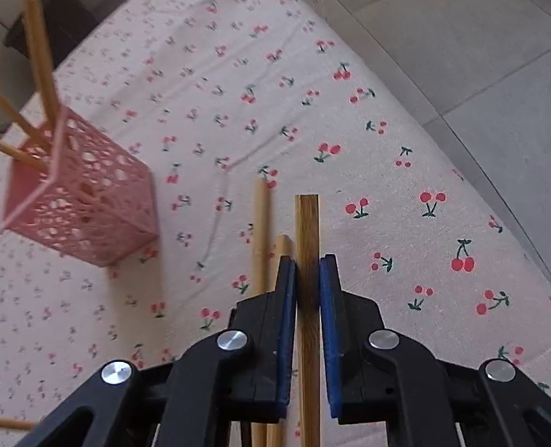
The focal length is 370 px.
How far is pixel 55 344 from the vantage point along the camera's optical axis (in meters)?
0.293

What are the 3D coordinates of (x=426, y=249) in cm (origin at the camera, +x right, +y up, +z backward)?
(7.9, -1.5, -18.6)

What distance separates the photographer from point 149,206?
0.278 metres

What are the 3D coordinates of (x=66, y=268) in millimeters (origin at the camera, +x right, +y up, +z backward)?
(-199, -48, -315)

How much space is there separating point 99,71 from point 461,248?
440 millimetres

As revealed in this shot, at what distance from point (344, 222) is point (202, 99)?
17.2 cm

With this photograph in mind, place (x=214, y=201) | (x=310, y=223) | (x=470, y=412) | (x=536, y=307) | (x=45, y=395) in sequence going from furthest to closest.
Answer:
(x=45, y=395) > (x=214, y=201) > (x=536, y=307) > (x=310, y=223) > (x=470, y=412)

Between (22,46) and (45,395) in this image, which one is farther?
(22,46)

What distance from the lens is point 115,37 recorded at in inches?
16.65

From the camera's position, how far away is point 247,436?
0.631ft

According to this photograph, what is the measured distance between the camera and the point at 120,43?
0.408 meters

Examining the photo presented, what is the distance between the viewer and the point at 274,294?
0.102m

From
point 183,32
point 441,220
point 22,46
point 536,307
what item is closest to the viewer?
point 536,307

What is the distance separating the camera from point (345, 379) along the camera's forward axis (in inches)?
2.85

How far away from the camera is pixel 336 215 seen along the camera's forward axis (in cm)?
21.6

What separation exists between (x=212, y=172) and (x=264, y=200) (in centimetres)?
5.4

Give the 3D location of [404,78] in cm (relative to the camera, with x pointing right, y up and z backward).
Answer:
(19.9, 22.2, -52.0)

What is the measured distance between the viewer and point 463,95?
0.469 m

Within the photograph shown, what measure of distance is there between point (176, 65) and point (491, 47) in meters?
0.475

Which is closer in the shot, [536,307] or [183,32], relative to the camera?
[536,307]

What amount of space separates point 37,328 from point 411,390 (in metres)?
0.375

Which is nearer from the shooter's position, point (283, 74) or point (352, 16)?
point (283, 74)

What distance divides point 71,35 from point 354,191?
0.992m
